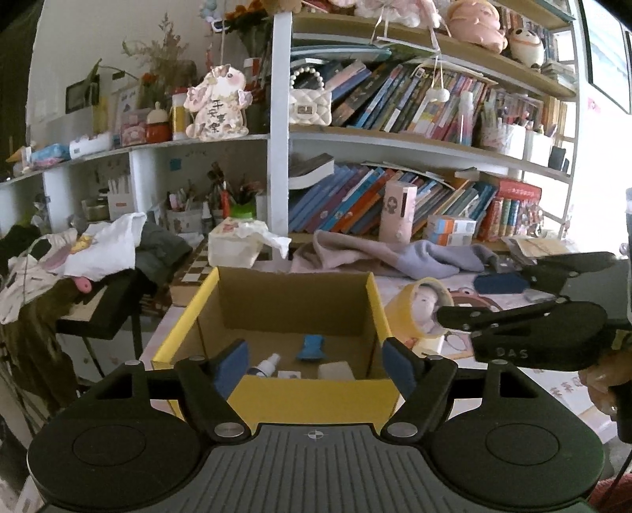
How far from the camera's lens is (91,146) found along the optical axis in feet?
2.067

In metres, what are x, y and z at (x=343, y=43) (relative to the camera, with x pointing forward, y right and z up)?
(0.594, 0.068, 0.596)

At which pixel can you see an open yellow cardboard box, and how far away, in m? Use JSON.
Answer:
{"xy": [292, 304], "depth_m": 0.447}

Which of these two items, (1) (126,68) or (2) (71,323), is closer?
(2) (71,323)

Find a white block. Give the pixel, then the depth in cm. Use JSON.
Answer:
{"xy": [336, 370], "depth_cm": 36.7}

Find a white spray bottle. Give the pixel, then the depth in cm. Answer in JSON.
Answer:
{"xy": [265, 364], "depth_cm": 37.1}

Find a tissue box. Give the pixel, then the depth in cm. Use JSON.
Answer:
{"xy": [236, 244], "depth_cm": 53.5}

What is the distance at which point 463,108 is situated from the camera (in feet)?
2.088

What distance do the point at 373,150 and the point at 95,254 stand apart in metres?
0.834

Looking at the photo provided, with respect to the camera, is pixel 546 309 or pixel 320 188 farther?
pixel 320 188

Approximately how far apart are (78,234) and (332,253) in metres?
0.668

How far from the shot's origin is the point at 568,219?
721mm

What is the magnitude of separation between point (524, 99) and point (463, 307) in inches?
34.57

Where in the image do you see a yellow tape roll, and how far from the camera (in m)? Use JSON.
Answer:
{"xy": [418, 311], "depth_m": 0.422}

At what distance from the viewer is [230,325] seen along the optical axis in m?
0.469

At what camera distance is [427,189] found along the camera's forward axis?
76.7cm

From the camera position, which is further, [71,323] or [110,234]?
[110,234]

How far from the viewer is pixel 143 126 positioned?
0.615m

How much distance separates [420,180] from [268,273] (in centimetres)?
54.8

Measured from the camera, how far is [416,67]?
0.606 m

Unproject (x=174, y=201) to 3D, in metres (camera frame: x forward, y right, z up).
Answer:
(0.794, -0.428, 0.214)

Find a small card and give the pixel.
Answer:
[288, 374]

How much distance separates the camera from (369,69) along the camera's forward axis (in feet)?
2.034
